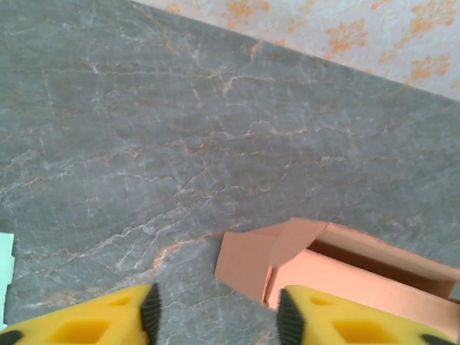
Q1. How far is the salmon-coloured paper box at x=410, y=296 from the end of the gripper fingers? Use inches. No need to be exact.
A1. 7 in

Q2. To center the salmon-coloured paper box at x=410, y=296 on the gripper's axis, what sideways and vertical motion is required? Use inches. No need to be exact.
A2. 5 in right, 3 in down

